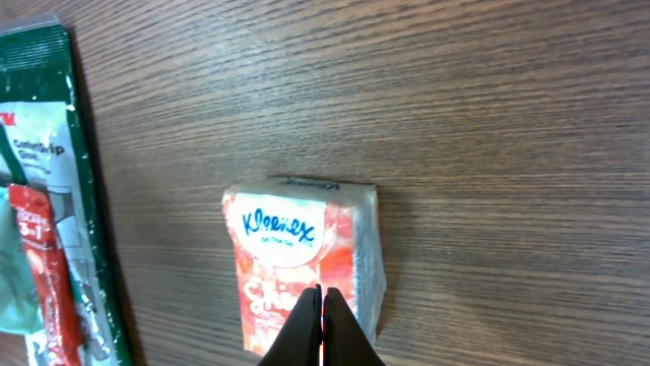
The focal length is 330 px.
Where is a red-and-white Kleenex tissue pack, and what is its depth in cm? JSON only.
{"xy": [301, 222], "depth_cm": 11.0}
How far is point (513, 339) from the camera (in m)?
0.118
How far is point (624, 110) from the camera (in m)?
0.089
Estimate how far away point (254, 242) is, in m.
0.120
